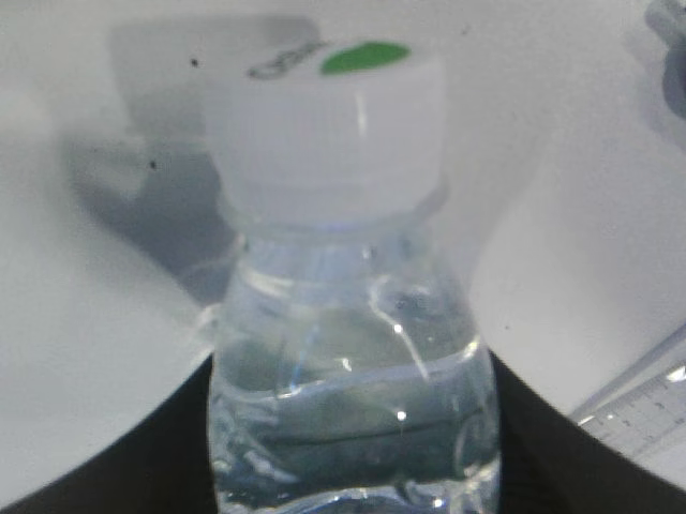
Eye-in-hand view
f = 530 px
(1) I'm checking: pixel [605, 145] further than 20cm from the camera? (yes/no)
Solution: No.
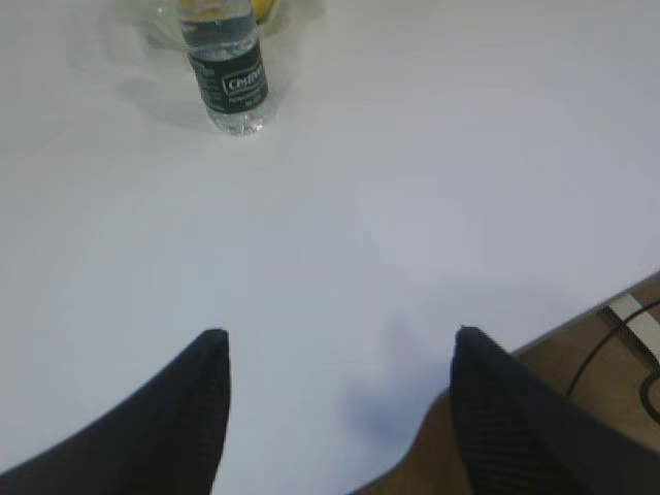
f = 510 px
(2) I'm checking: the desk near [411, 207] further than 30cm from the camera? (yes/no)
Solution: Yes.
